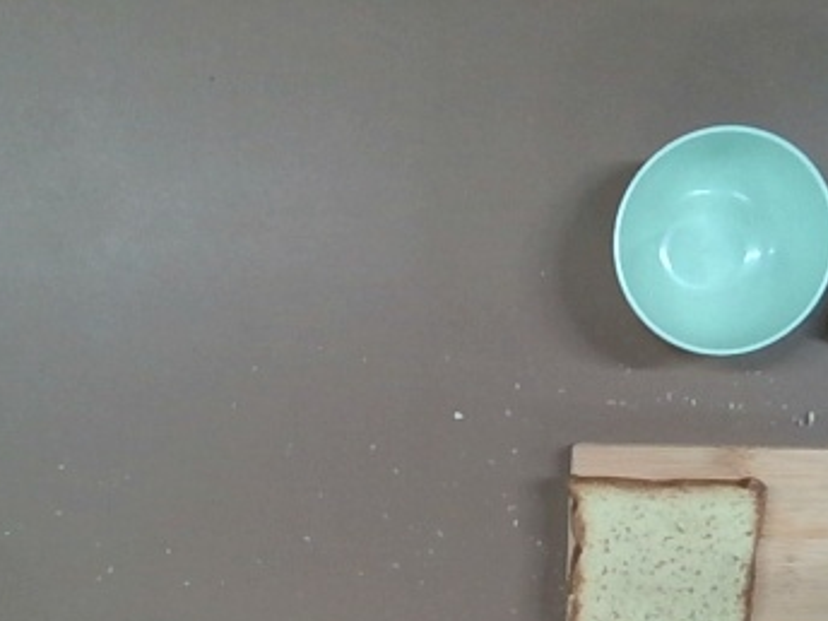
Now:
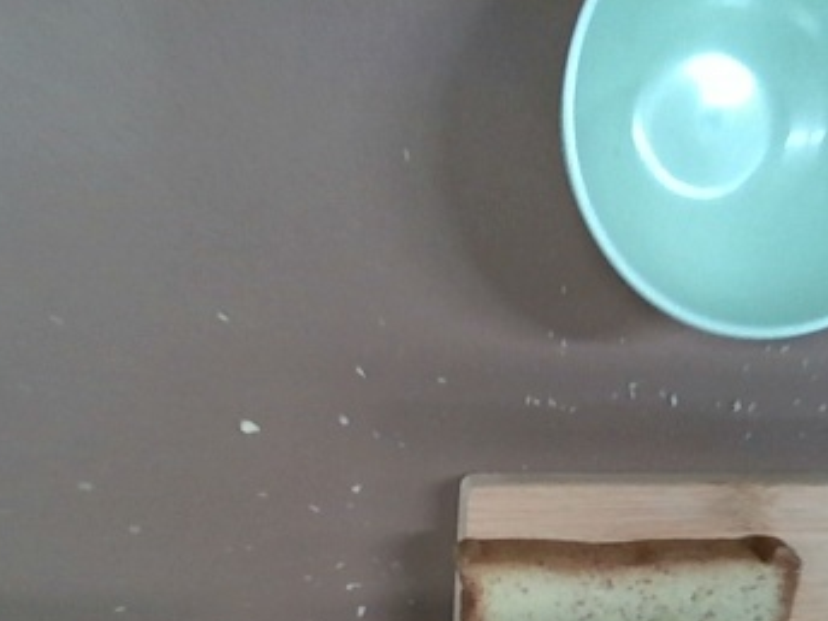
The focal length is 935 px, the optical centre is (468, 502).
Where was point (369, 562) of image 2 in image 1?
[521, 493]
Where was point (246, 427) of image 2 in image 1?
[457, 416]
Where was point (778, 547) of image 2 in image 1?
[753, 481]
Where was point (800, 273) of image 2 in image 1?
[749, 324]
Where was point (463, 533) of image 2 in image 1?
[572, 472]
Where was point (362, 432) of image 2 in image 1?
[518, 418]
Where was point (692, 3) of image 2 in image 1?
[685, 193]
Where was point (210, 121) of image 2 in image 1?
[445, 260]
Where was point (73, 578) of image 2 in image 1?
[362, 497]
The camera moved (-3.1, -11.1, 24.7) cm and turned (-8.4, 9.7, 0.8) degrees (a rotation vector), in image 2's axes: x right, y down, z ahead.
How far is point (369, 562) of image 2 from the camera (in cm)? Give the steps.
Match in image 1: (521, 493)
Lens distortion: small
Corrected for the turn = (521, 493) rotated by (8.4, -9.7, -0.8) degrees = (360, 354)
Disparity in y = 354 - 562 = -208 px
Pixels from centre = 354 - 502 = -148 px
Depth = (focal length * move down - pixels from centre * move ahead) / disparity = (935 * (-11.1) - (-148) * 24.7) / (-208) = (-10378.5 - (-3655.6)) / (-208) = -6722.9 / (-208) = 32.3 cm
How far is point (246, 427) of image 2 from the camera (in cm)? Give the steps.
Match in image 1: (457, 416)
Lens distortion: small
Corrected for the turn = (457, 416) rotated by (8.4, -9.7, -0.8) degrees = (292, 273)
Disparity in y = 273 - 427 = -154 px
Pixels from centre = 273 - 502 = -229 px
Depth = (focal length * move down - pixels from centre * move ahead) / disparity = (935 * (-11.1) - (-229) * 24.7) / (-154) = (-10378.5 - (-5656.3)) / (-154) = -4722.2 / (-154) = 30.7 cm
